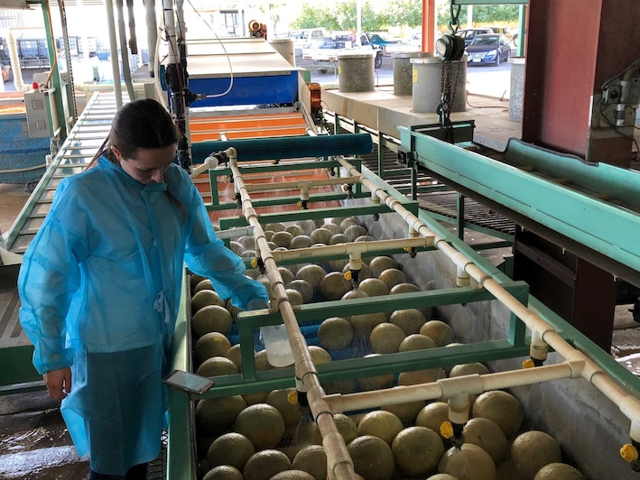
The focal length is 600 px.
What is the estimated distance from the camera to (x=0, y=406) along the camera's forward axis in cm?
432

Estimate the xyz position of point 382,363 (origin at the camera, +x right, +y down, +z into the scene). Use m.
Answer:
(0.22, 0.44, 2.18)

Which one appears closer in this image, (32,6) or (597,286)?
(597,286)

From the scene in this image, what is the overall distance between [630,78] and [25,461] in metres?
4.29

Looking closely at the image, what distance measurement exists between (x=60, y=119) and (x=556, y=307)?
6.67m

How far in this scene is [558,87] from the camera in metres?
3.95

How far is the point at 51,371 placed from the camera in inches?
82.4

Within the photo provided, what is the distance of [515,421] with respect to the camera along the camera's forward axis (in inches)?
107

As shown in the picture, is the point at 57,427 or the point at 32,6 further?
the point at 32,6

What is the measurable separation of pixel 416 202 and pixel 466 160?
0.38 m

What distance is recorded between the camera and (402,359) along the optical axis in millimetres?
2180

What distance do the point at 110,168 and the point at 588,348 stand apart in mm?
1861

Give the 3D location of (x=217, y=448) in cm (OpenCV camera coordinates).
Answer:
(-42, 87, 251)

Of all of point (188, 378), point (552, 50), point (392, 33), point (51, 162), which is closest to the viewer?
point (188, 378)

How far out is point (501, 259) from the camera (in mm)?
6534

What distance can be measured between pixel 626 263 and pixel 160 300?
1763 millimetres

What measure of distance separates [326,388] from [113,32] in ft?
6.77

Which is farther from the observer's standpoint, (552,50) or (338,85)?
(338,85)

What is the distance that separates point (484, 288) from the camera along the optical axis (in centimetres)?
242

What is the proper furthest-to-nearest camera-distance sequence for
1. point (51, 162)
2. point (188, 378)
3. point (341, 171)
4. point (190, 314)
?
point (51, 162) → point (341, 171) → point (190, 314) → point (188, 378)

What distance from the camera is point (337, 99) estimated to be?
8.74 meters

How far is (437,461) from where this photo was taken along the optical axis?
2.51 metres

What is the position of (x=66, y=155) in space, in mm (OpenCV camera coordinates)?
(-2931, -975, 6909)
